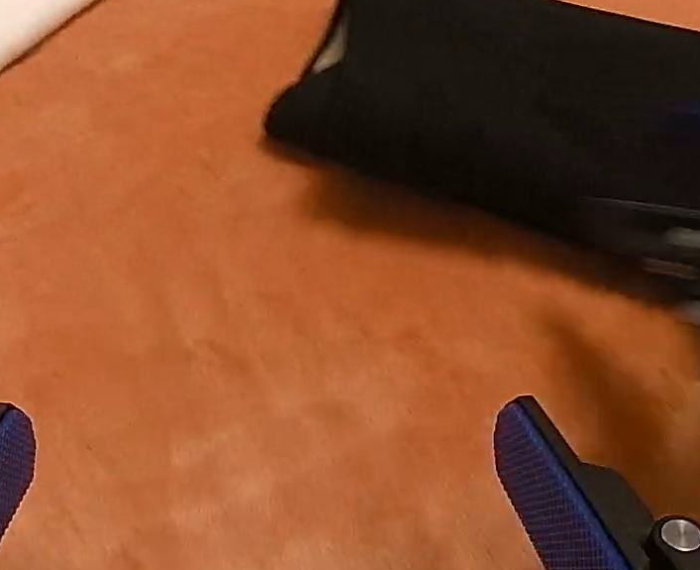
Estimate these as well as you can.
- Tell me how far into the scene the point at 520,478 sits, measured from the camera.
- 4.2 inches
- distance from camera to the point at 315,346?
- 7.6 inches
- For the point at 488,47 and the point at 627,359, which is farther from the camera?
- the point at 488,47
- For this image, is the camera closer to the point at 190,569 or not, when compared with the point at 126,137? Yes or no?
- yes
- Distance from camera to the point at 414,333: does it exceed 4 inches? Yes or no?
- yes
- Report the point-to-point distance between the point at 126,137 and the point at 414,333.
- 6.0 inches
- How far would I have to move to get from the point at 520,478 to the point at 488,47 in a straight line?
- 9.4 inches
